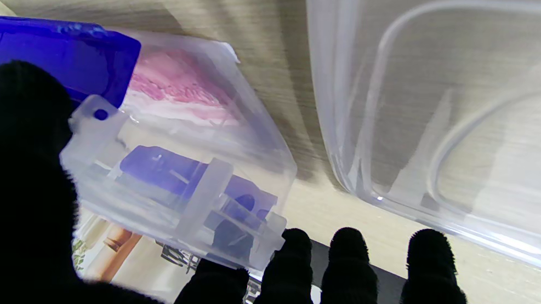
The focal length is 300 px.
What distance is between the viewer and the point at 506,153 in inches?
3.74

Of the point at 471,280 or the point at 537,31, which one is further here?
the point at 471,280

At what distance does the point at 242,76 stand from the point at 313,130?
0.04 m

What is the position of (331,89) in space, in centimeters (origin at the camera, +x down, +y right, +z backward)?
(-2.2, 2.1, -10.5)

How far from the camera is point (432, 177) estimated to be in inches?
5.03

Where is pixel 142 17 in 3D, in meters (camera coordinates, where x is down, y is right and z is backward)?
(-0.054, -0.052, -0.116)

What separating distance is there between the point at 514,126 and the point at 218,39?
3.73 inches

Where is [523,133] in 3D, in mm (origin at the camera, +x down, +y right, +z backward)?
(-5, 69, -85)

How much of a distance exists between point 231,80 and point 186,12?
0.03 m

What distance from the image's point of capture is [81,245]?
0.66 metres

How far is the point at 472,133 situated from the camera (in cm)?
9.4

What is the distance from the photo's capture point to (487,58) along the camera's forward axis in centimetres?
6.9

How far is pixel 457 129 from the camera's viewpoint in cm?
9.5

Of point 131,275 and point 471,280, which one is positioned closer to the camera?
point 471,280

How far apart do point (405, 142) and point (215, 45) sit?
80mm

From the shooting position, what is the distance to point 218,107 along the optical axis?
150mm

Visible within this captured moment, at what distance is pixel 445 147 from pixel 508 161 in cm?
1.8

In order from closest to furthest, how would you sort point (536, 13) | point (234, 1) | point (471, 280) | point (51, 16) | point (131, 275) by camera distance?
1. point (536, 13)
2. point (234, 1)
3. point (51, 16)
4. point (471, 280)
5. point (131, 275)

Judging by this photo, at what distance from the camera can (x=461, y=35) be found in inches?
2.66

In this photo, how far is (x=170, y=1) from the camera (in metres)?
0.10

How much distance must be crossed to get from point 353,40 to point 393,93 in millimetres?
23

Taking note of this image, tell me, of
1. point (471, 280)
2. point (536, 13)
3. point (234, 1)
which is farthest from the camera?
point (471, 280)

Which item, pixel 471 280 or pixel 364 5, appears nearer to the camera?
pixel 364 5
